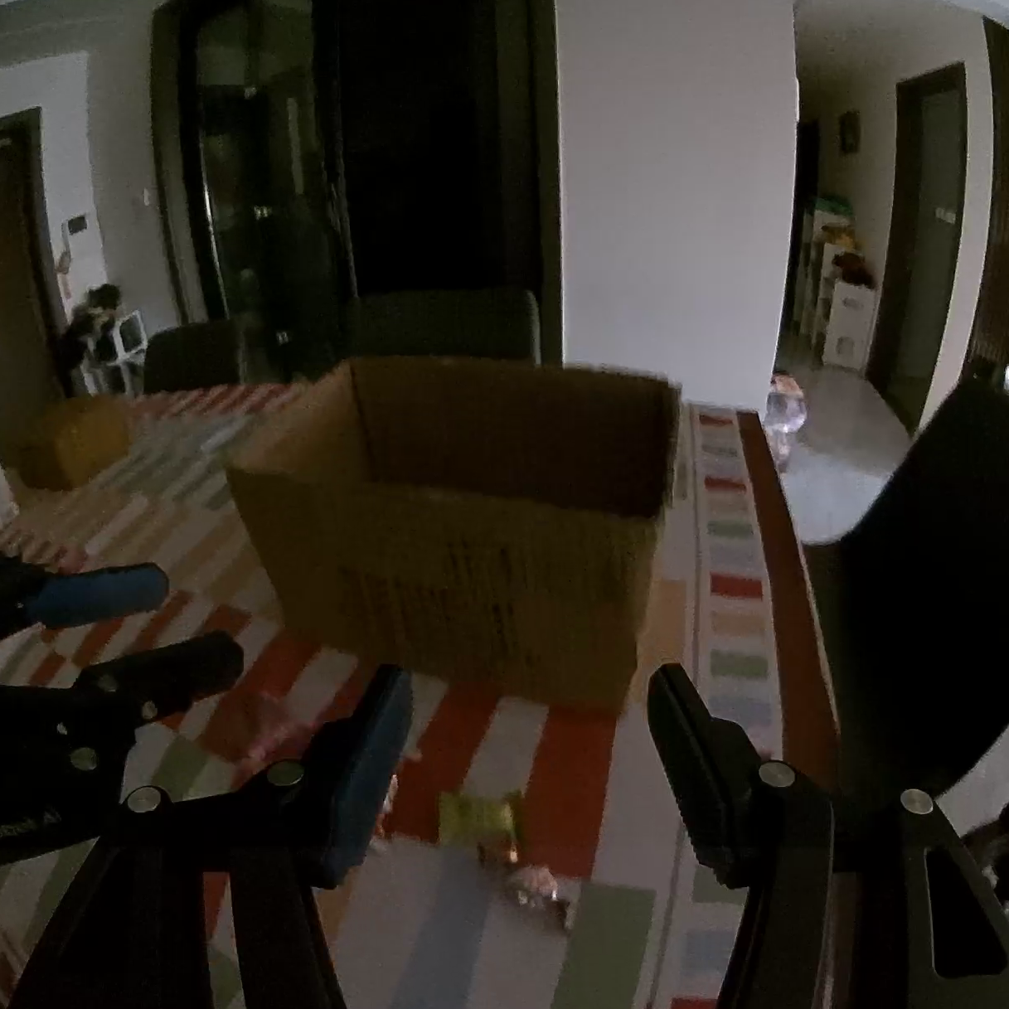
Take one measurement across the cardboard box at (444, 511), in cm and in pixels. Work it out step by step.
Real span ≈ 20.3 cm
Opposite edges: (424, 670), (464, 360)
Span in the image = sqrt((464 - 424)^2 + (670 - 360)^2) = 313 px
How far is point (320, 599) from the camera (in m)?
0.291
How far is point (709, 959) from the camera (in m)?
0.171
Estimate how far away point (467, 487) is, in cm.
38.9
